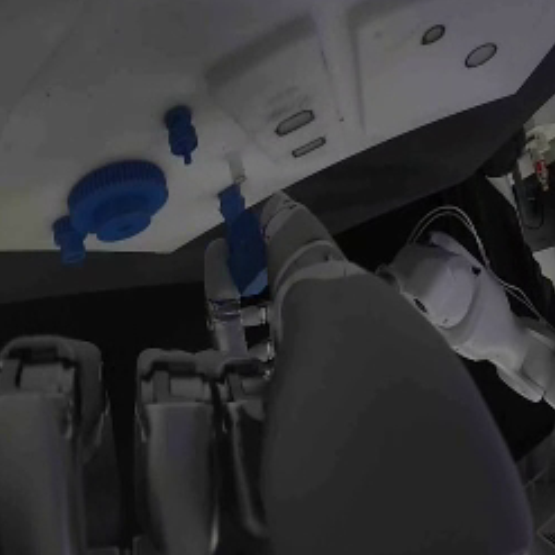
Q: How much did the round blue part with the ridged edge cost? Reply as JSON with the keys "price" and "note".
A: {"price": null, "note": "The photo doesn't show what it cost, so I can't tell."}
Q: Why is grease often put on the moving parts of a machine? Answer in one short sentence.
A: It reduces friction and wear between the parts.
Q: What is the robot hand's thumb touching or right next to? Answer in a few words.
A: A blue plastic piece
Q: If I'm looking through this camera, how far away is the spot @ <115, 196>?
A: 0.160 metres
Q: Who's farther from the camera here, point <499, 189> or point <520, 347>?
A: Point <499, 189>
Q: Which is at a greater distance from the camera, point <315, 180> or point <497, 349>?
A: Point <497, 349>
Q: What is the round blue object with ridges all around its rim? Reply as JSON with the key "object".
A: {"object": "gear"}
